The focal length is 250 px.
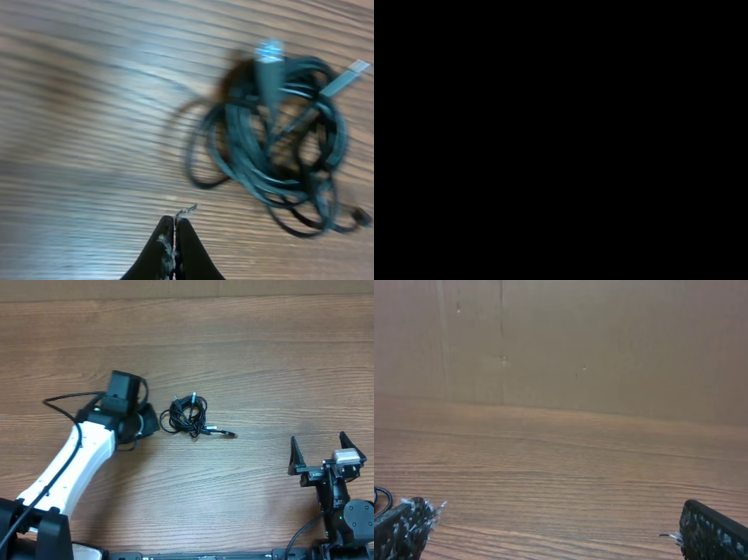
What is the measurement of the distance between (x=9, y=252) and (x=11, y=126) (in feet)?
0.257

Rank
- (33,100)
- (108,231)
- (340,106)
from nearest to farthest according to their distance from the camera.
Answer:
(33,100), (108,231), (340,106)

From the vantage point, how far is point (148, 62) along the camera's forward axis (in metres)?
0.158

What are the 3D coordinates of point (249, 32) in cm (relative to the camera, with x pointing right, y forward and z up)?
(4.4, 17.8, 7.5)

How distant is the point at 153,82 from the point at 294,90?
9.7 cm

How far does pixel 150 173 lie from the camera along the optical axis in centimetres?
17.1

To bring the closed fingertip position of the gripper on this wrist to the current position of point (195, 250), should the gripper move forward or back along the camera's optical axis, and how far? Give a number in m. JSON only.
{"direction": "back", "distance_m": 0.028}

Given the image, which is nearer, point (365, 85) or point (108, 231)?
point (108, 231)

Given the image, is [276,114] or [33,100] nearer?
[33,100]

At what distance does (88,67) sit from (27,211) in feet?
0.310

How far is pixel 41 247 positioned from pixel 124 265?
0.055m

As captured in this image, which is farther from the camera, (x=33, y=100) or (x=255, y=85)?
(x=255, y=85)

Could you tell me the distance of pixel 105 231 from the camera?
167mm

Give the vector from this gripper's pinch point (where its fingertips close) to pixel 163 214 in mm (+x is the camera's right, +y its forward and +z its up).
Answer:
(-12, 84, -19)

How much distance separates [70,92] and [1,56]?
3.8 cm

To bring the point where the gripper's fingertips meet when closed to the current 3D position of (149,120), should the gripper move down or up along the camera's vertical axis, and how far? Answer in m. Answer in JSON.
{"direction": "up", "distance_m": 0.047}

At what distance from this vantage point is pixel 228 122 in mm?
169

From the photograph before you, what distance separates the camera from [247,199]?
202mm

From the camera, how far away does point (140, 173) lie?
0.552 ft

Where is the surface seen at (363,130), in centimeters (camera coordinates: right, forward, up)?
(16.1, 23.4, 0.9)

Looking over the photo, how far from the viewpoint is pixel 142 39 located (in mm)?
154

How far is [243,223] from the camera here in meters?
0.205

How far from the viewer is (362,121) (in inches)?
9.11

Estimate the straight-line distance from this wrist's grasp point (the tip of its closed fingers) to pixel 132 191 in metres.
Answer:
0.080

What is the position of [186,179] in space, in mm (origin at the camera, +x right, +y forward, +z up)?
(-1, 181, -29)

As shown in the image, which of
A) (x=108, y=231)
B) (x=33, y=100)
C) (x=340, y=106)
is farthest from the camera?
(x=340, y=106)

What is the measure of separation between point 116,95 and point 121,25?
1.65 inches
